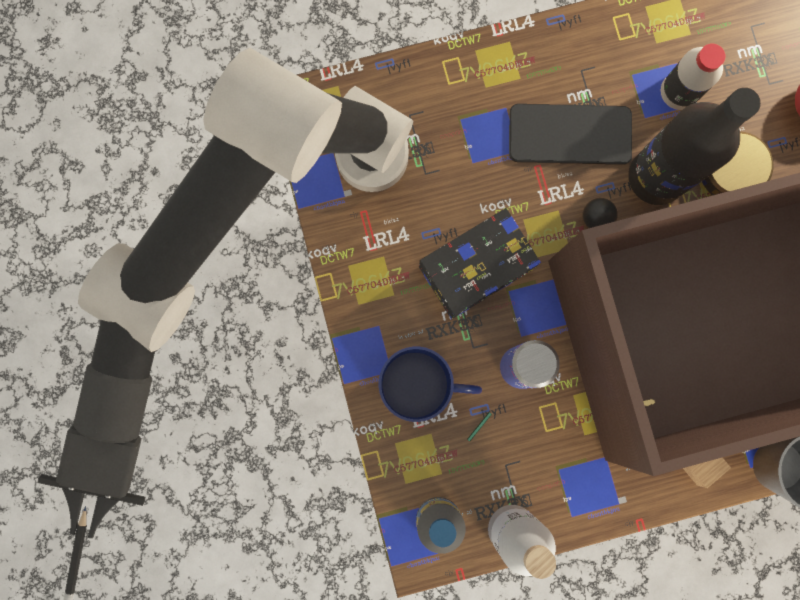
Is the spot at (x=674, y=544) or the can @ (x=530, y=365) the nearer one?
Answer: the can @ (x=530, y=365)
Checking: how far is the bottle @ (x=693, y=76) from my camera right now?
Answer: 43.4 in
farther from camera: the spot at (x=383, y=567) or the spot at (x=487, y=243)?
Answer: the spot at (x=383, y=567)
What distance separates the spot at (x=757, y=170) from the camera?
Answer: 45.4 in
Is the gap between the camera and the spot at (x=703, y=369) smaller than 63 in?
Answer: yes
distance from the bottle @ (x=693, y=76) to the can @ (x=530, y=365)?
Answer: 15.9 in
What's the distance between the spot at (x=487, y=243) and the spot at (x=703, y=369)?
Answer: 12.6 in
